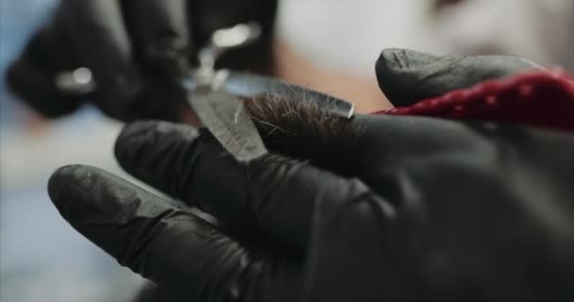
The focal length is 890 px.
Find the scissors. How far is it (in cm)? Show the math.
Position in the image: (226, 92)
Edges: (59, 75), (353, 109)
Size in the image = √((353 - 59)² + (109 - 75)²) = 296 px
True size ≈ 11.3 cm
Distance = focal length × true size / size in the image = 890 × 11.3 / 296 = 34.0 cm
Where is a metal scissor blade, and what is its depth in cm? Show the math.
Position in the image: (228, 124)
Edges: (192, 92), (260, 156)
Size in the image = √((260 - 192)² + (156 - 92)²) = 93 px
True size ≈ 3.0 cm
Distance = focal length × true size / size in the image = 890 × 3.0 / 93 = 28.7 cm
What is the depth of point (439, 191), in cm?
23.8
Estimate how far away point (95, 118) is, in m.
0.422
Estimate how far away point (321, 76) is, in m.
0.455
